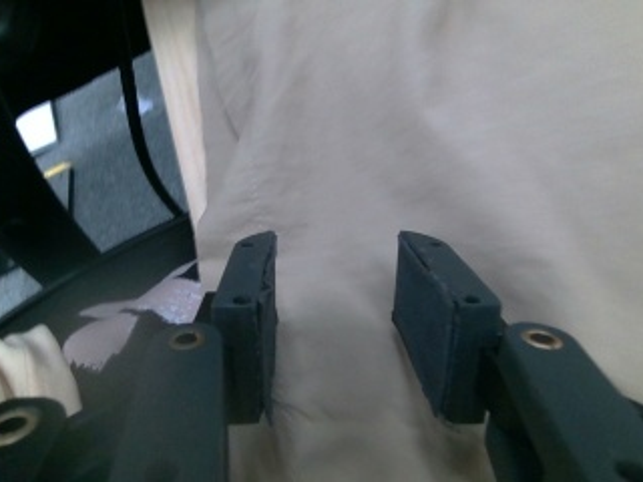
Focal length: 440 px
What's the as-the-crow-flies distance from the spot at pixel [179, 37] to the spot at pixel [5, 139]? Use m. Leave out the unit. 0.171
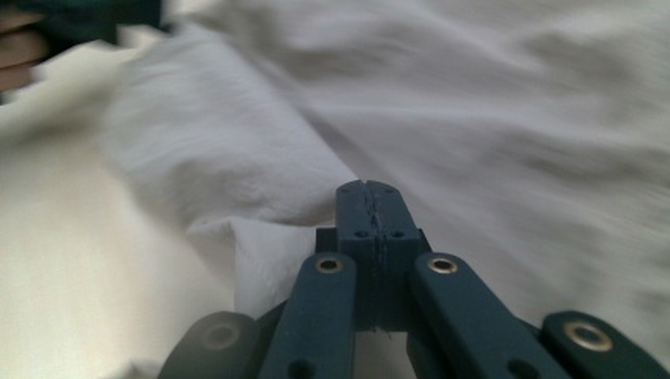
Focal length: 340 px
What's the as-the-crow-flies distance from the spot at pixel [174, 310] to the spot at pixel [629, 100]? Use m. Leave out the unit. 0.204
